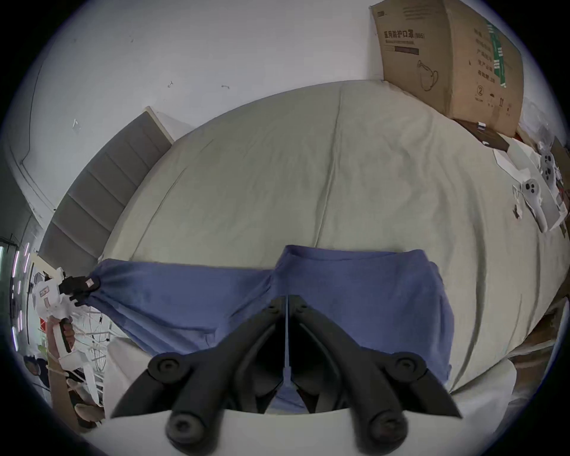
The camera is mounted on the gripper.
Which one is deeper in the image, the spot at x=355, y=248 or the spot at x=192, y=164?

spot at x=192, y=164

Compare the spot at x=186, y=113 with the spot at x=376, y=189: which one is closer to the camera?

spot at x=376, y=189

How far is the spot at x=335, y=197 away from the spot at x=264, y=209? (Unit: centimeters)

11.1

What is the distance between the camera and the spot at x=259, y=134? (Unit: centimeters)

44.8

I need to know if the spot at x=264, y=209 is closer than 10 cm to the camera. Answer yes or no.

No

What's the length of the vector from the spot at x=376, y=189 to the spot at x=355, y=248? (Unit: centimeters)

10.2

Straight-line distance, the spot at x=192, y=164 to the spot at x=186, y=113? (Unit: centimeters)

76.0

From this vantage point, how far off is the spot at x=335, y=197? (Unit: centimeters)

23.6

